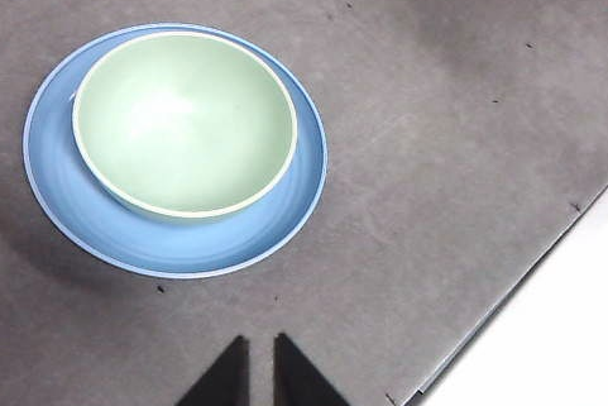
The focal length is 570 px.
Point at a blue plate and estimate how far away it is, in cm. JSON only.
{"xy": [139, 244], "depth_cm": 36.6}
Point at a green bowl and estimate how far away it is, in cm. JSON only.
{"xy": [186, 122], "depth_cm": 41.5}
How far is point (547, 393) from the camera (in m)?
0.376
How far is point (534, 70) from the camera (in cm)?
50.3
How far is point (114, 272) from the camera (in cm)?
36.7
